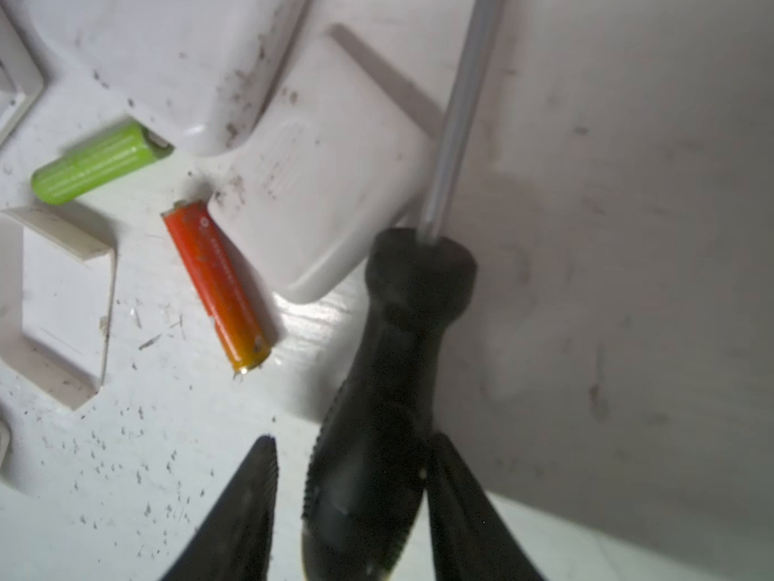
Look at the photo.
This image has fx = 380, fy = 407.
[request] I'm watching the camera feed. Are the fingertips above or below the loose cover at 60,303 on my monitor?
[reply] Below
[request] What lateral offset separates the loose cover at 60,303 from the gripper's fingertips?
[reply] Left 9.5 centimetres
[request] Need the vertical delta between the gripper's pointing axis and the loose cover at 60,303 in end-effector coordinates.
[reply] Up 1.3 centimetres
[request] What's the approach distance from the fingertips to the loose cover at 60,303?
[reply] Approximately 4.1 centimetres
